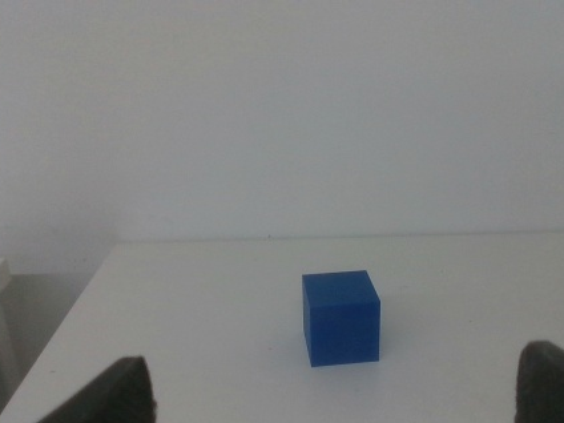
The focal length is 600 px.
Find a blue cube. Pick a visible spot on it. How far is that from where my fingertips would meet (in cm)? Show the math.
Where the fingertips would meet: pixel (340, 396), depth ≈ 11.9 cm
Blue cube: pixel (339, 294), depth ≈ 45.0 cm
Ahead = object depth − fingertip depth = 45.0 − 11.9 = 33.1 cm
Right of the fingertips ≈ 1.1 cm
Down from the fingertips ≈ 1.0 cm
Straight-line distance = √(ahead² + right² + down²) = √(33.1² + 1.1² + 1.0²) = 33.1 cm
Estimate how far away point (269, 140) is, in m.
0.619
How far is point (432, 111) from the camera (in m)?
0.609
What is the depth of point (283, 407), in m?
0.414
